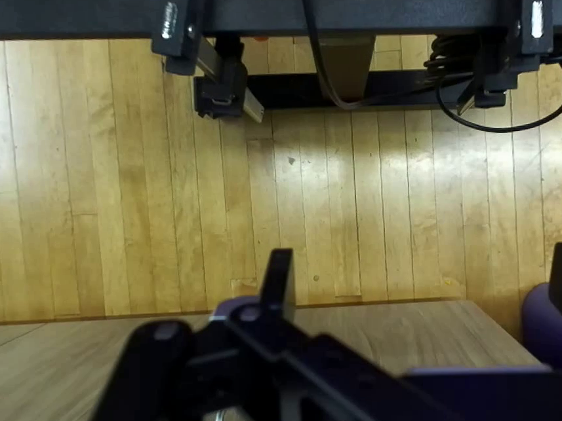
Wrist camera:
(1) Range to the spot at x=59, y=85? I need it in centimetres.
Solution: About 110.1cm.
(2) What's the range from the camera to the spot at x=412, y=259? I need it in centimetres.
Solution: About 103.6cm.
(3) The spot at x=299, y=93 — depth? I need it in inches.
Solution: About 38.0in.
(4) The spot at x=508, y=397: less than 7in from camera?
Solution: Yep.
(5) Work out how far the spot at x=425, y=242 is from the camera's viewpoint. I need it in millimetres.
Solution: About 1032mm.
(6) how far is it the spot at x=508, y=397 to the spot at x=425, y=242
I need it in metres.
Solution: About 0.985m.
